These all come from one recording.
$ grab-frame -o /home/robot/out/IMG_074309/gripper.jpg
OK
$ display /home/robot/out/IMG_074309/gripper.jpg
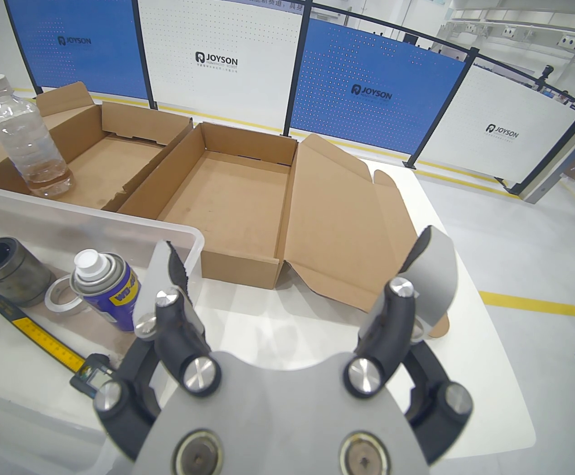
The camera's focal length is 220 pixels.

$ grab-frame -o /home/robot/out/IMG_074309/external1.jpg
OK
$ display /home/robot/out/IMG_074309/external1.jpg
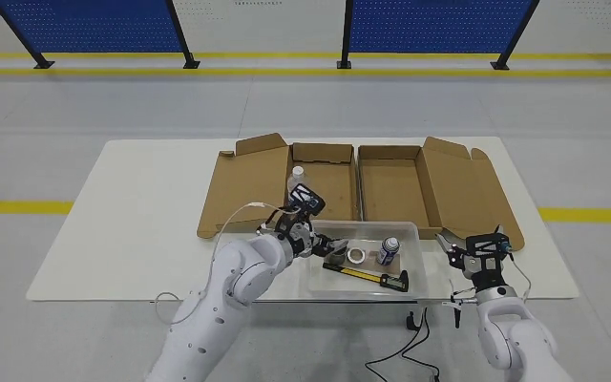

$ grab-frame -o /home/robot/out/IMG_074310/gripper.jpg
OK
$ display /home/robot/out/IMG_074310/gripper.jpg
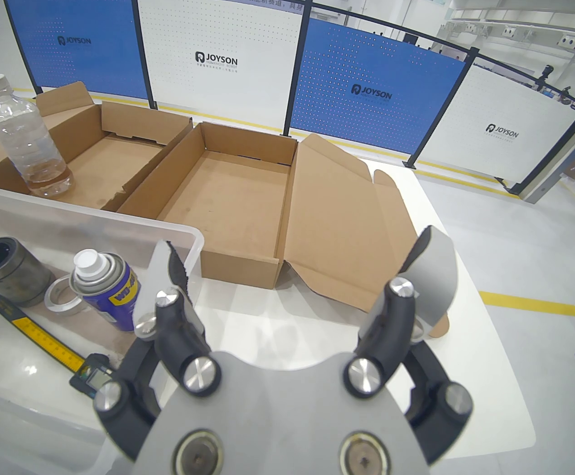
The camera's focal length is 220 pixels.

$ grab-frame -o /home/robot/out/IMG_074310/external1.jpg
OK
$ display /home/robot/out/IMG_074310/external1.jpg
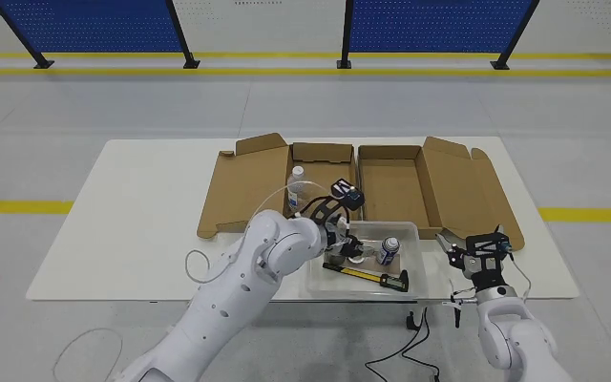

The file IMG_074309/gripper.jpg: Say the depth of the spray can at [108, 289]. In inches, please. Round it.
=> 7 in
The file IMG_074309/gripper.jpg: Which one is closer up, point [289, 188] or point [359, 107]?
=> point [289, 188]
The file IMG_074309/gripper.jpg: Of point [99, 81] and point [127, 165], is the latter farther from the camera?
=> no
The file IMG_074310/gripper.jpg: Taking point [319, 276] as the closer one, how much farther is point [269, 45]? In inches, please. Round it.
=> 60 in
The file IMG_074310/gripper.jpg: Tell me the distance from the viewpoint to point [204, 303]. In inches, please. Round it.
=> 11 in
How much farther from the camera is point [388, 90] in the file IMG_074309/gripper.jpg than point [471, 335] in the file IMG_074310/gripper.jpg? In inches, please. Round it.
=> 64 in
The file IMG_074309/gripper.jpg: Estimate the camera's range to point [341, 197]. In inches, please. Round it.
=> 16 in
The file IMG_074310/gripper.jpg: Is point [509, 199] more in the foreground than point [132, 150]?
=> no
